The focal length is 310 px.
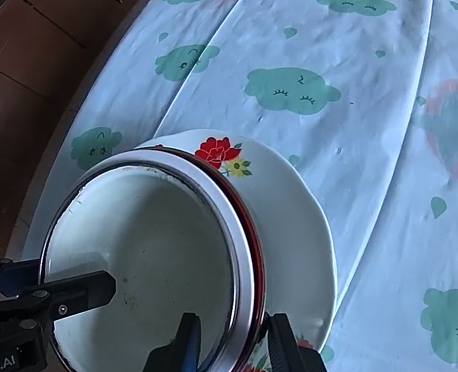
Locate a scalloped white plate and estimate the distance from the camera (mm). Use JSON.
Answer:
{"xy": [304, 218], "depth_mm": 151}

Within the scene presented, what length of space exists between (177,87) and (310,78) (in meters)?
0.114

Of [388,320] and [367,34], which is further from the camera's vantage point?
[367,34]

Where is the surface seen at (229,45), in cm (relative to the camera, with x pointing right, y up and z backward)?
(0.0, 12.7, -26.0)

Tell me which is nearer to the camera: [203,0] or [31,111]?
[203,0]

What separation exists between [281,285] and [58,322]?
4.62 inches

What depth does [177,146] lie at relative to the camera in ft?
0.623

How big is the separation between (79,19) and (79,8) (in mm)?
72

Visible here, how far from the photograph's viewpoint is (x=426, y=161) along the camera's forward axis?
17.3 cm

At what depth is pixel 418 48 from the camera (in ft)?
0.650

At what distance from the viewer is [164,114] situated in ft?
0.851

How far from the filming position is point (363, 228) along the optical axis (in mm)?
175

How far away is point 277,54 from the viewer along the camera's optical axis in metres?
0.239

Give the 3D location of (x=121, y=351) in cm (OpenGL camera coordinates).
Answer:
(-5.8, -8.5, -14.0)

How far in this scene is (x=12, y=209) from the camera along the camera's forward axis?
1.535 m

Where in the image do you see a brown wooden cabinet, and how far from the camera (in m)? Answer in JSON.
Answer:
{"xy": [35, 45], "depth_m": 1.374}

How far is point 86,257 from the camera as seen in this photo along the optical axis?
0.153 m

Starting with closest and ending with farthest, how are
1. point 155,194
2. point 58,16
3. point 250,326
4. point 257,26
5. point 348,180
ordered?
point 250,326 < point 155,194 < point 348,180 < point 257,26 < point 58,16

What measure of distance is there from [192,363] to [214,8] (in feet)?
1.039
